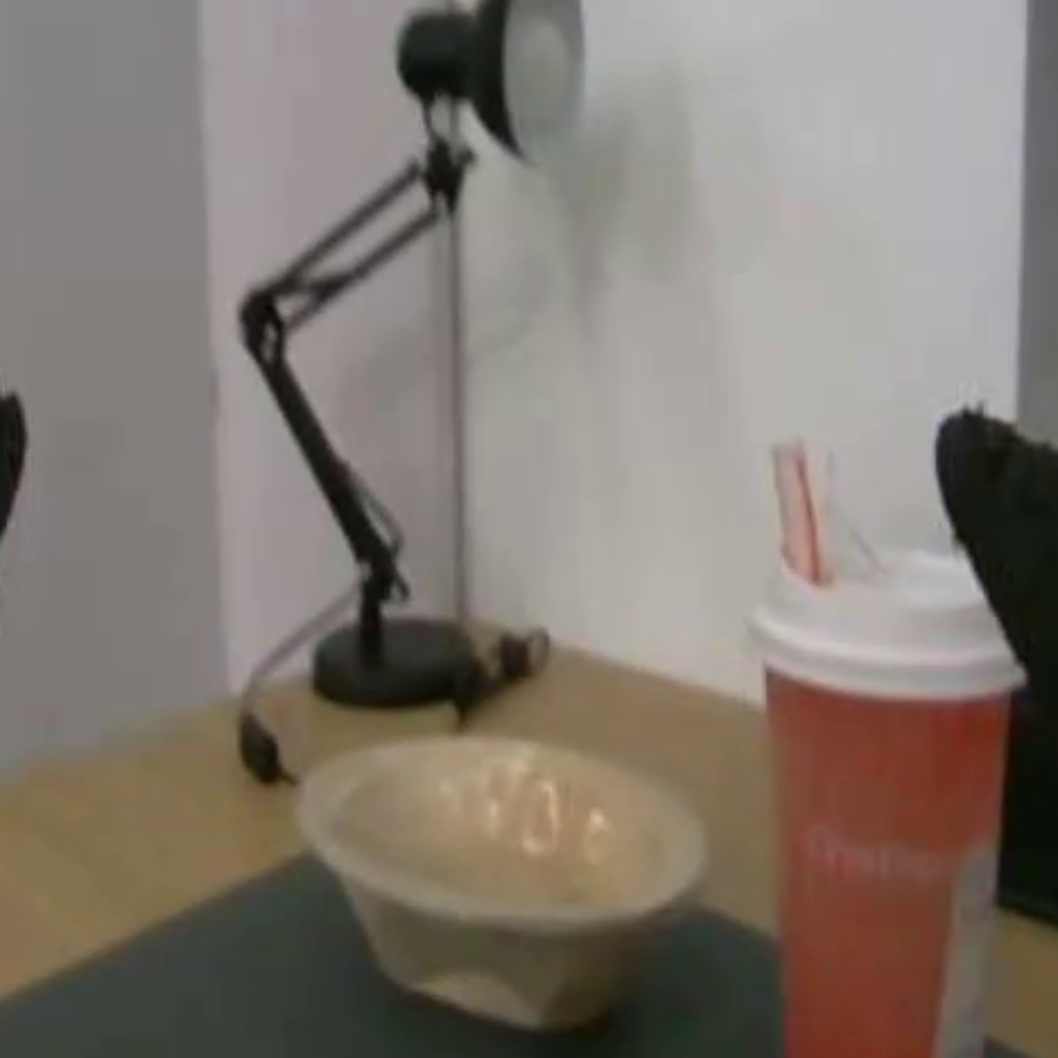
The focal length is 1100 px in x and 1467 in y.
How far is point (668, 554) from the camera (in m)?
0.955
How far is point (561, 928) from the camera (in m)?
0.461
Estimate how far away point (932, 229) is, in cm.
77.0
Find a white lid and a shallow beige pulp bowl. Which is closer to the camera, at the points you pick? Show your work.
White lid: at (909, 631), depth ≈ 34.5 cm
Shallow beige pulp bowl: at (421, 835), depth ≈ 59.5 cm
Depths: 34.5 < 59.5
Closer: white lid
